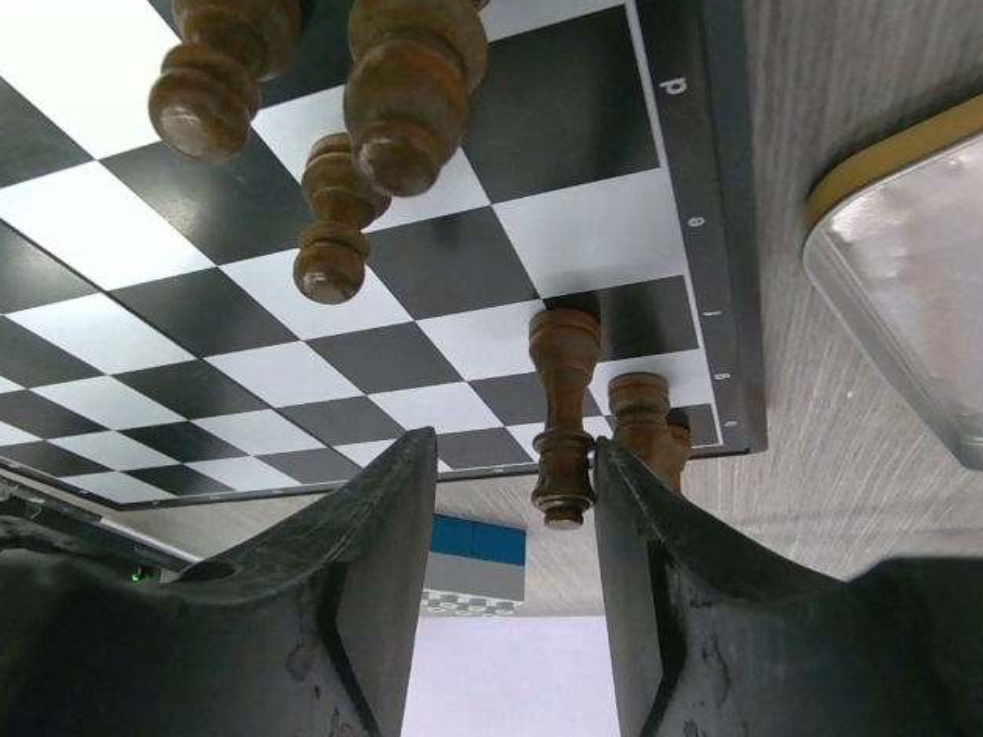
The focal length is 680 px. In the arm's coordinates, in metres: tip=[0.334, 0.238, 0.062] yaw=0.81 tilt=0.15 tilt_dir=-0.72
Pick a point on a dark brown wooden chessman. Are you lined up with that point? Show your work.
Dark brown wooden chessman: at (415, 33)
Going straight down, the gripper lands at: (510, 330)
Error right in the picture ≈ -0.008 m
Error up in the picture ≈ 0.096 m
Picture right, in the arm's axes = (cos(yaw), sin(yaw)) = (cos(0.81), sin(0.81)) = (0.689, 0.724)
Picture up, in the arm's axes = (-sin(yaw), cos(yaw)) = (-0.724, 0.689)
Move = error right × picture right + error up × picture up = -0.008 × (0.689, 0.724) + 0.096 × (-0.724, 0.689) = (-0.075, 0.060) m
Target = tip + move = (0.334, 0.238) + (-0.075, 0.060) = (0.259, 0.298) m
Distance to move = √((-0.075)² + 0.060²) = 0.096 m
Lined up (within 0.02 m)? 0.096 ≥ 0.02, so no
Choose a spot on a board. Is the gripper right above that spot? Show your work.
Board: at (94, 339)
Going straight down, the gripper lands at: (510, 330)
Error right in the picture ≈ -0.108 m
Error up in the picture ≈ -0.009 m
Picture right, in the arm's axes = (cos(yaw), sin(yaw)) = (cos(0.81), sin(0.81)) = (0.689, 0.724)
Picture up, in the arm's axes = (-sin(yaw), cos(yaw)) = (-0.724, 0.689)
Move = error right × picture right + error up × picture up = -0.108 × (0.689, 0.724) + (-0.009) × (-0.724, 0.689) = (-0.068, -0.084) m
Target = tip + move = (0.334, 0.238) + (-0.068, -0.084) = (0.266, 0.154) m
Distance to move = √((-0.068)² + (-0.084)²) = 0.108 m
Lined up (within 0.02 m)? 0.108 ≥ 0.02, so no
